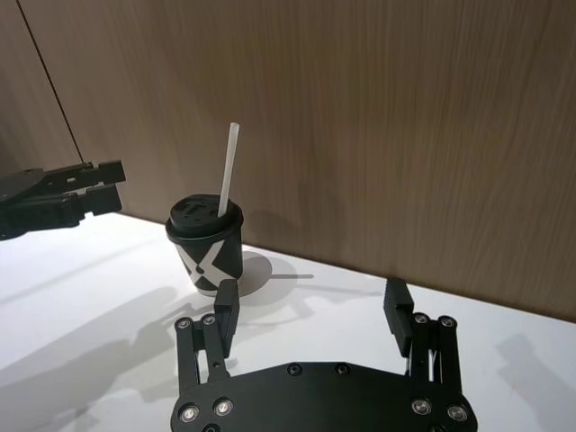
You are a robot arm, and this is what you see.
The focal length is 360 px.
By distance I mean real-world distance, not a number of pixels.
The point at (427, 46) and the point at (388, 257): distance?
9.2in
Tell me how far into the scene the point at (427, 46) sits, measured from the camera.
11.8in
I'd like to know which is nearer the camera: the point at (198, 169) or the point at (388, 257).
The point at (388, 257)
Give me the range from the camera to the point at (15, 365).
14.5in
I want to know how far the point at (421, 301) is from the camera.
15.8in
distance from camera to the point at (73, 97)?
21.8in
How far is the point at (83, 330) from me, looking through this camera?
15.9in
